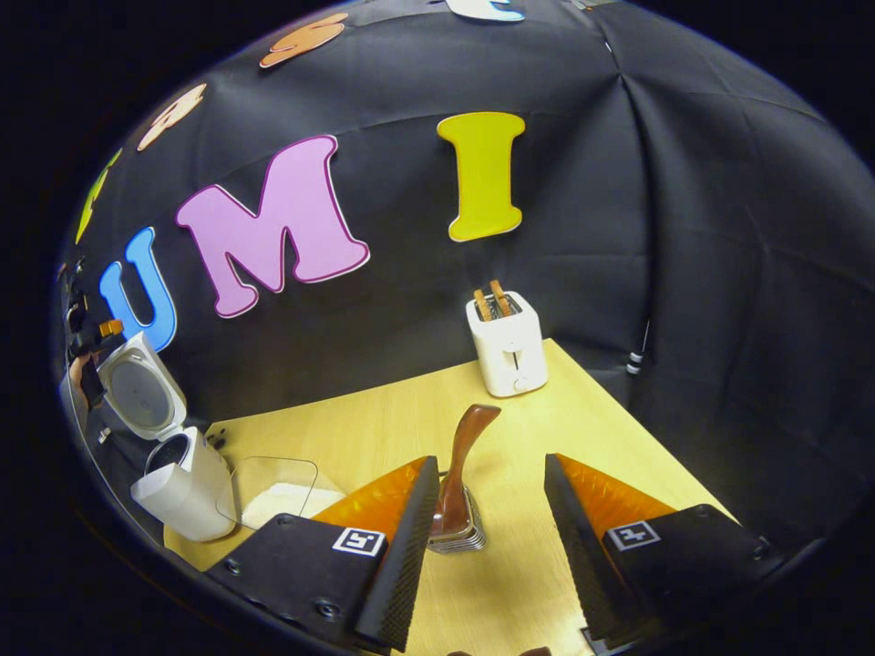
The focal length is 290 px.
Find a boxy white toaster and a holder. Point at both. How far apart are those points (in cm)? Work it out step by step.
Boxy white toaster: at (509, 345), depth ≈ 48.0 cm
Holder: at (457, 533), depth ≈ 22.8 cm
Gap across the image ≈ 21.6 cm
Depth gap = 48.0 - 22.8 = 25.2 cm
Total distance = sqrt(gap across the image^2 + depth gap^2) = sqrt(21.6^2 + 25.2^2) = 33.2 cm
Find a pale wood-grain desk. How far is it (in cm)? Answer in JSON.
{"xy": [404, 427], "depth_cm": 51.8}
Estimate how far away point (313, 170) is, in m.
0.357
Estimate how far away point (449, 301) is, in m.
0.608
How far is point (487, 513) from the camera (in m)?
0.313
